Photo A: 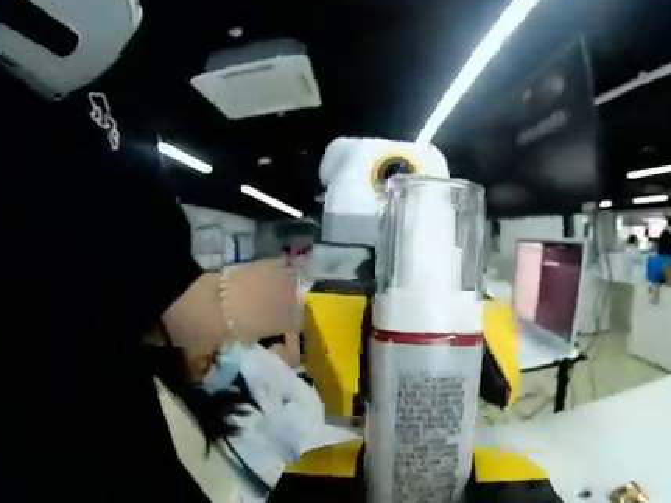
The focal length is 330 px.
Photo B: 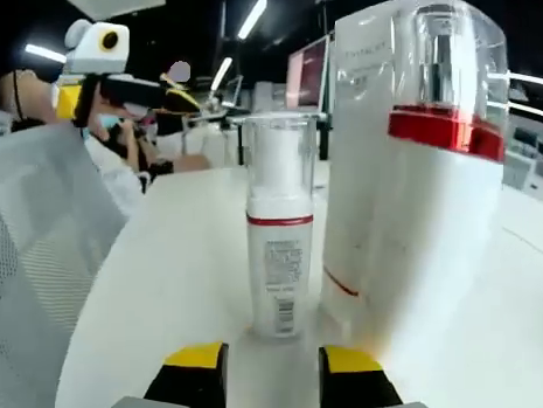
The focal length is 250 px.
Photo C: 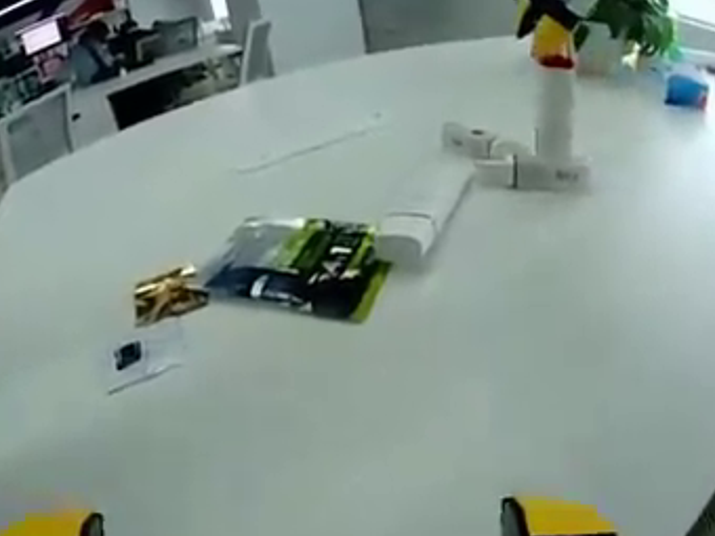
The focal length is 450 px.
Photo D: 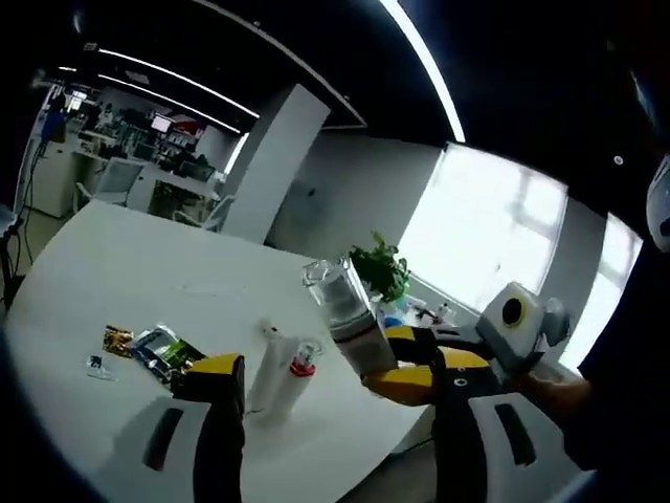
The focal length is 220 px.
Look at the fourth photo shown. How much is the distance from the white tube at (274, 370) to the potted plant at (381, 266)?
Around 86.4 cm

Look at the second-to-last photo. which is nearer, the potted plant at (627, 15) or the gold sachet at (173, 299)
The gold sachet

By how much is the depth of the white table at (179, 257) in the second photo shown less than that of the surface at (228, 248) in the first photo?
537.1 cm

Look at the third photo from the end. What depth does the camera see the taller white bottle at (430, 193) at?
Around 6.3 cm

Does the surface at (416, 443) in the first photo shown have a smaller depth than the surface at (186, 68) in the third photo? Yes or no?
Yes

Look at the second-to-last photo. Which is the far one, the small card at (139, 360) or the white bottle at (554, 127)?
The white bottle

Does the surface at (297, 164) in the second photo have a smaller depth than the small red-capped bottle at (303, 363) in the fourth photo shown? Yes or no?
Yes

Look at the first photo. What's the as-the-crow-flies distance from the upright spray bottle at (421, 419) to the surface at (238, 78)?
Around 278.7 cm

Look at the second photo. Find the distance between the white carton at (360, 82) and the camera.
Around 10.5 cm

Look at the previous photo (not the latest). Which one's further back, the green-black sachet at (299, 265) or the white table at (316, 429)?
The green-black sachet

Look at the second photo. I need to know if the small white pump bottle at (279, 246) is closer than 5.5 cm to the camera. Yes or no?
No

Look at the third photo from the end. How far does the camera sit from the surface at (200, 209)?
Around 34.5 cm

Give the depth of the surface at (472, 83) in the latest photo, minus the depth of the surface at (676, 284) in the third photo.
113.6 cm

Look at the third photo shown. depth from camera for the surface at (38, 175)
Around 82.5 cm

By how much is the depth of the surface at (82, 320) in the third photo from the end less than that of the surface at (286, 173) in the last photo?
291.8 cm

